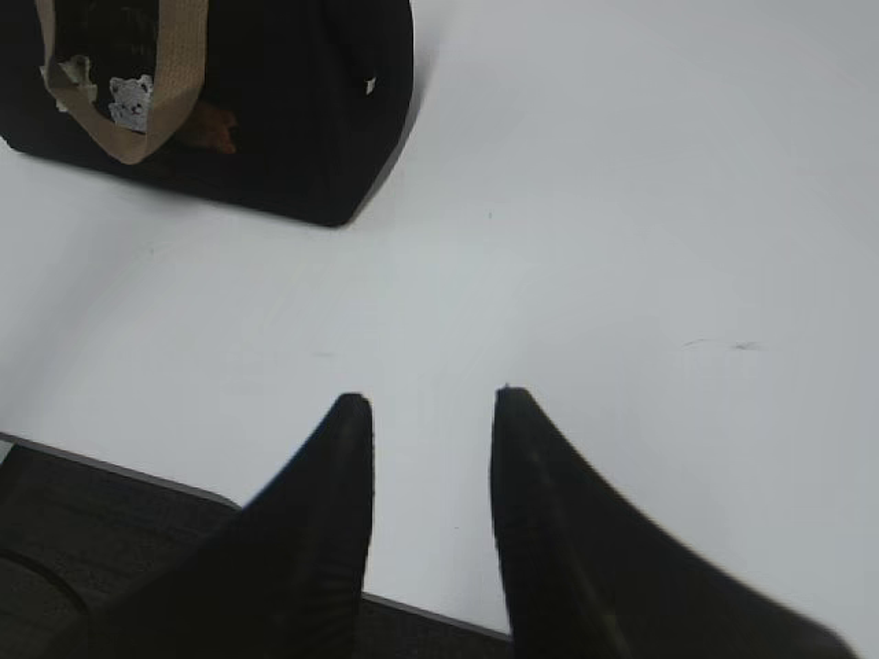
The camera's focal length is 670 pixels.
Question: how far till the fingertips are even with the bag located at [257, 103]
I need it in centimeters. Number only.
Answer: 29.6

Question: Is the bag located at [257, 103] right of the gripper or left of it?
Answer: left

